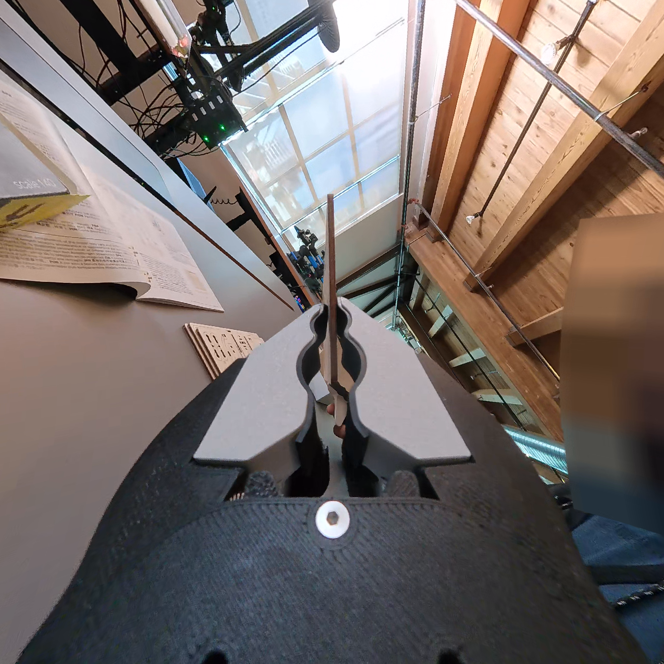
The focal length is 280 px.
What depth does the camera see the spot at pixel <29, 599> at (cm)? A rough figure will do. About 9 centimeters from the camera.
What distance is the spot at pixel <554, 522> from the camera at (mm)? Around 53 millimeters.
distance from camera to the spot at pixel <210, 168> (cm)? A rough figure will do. I'd estimate 272 centimeters.
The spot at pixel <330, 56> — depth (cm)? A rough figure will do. Somewhere near 249 centimeters.
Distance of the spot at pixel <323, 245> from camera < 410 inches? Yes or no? yes
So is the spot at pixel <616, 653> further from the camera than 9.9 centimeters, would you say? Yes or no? no
